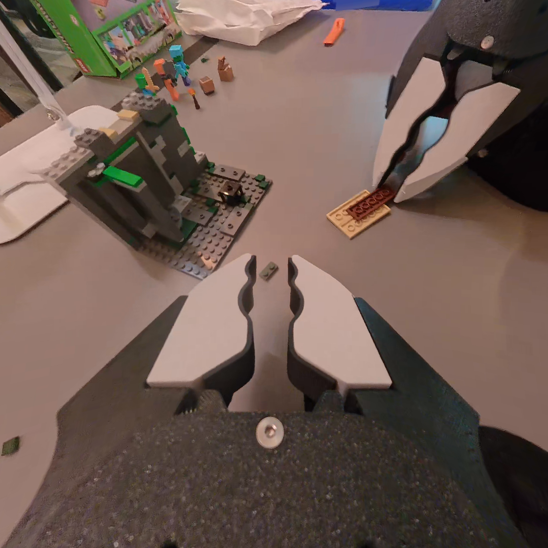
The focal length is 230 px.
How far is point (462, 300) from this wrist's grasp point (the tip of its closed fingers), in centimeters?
14.5

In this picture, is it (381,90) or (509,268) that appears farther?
(381,90)

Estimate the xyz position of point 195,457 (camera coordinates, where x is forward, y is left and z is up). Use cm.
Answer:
(4.5, 1.5, -3.6)

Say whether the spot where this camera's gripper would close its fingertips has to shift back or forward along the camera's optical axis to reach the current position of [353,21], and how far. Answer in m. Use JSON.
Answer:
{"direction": "forward", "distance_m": 0.271}

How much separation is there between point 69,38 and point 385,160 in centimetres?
53.3

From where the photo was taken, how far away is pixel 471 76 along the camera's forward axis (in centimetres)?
16.7

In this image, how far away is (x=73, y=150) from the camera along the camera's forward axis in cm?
15.7

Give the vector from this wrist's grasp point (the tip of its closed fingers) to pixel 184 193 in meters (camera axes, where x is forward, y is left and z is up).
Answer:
(0.101, 0.094, 0.077)

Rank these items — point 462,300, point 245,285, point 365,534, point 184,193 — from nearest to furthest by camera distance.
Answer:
point 365,534 → point 245,285 → point 462,300 → point 184,193

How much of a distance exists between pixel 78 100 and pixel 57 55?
3358mm

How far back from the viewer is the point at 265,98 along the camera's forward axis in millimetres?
324

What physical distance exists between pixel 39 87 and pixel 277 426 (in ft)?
1.520

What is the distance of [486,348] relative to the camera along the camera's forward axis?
153 mm

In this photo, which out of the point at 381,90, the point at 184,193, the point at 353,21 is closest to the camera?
the point at 184,193

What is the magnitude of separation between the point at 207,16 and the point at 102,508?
641mm

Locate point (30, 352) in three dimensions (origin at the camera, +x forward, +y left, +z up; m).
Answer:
(0.182, 0.193, -0.062)

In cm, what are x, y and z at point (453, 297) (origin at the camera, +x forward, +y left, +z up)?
(17.0, -13.3, -1.7)

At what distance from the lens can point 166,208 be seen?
0.744ft

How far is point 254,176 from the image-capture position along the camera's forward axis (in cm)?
24.4

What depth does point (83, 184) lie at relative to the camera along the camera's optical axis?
16.1 cm

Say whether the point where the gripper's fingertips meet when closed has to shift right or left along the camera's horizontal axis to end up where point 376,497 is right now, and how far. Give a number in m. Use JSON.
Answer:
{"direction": "right", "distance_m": 0.019}

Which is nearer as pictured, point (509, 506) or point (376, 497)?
point (376, 497)

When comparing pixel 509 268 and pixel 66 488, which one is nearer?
pixel 66 488

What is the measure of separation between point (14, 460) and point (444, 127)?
18.62 inches

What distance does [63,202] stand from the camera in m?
0.256

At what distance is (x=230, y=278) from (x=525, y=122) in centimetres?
31.8

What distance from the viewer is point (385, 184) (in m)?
0.226
